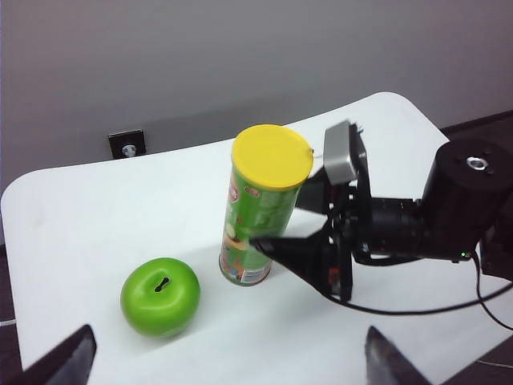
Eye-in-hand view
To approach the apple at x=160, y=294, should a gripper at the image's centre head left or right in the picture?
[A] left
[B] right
A
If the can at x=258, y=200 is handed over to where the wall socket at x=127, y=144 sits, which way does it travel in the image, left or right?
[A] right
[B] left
B
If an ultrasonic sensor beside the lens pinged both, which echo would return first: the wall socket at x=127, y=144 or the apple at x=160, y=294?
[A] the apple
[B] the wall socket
A
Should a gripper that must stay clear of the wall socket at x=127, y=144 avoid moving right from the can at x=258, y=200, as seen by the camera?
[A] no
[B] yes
A
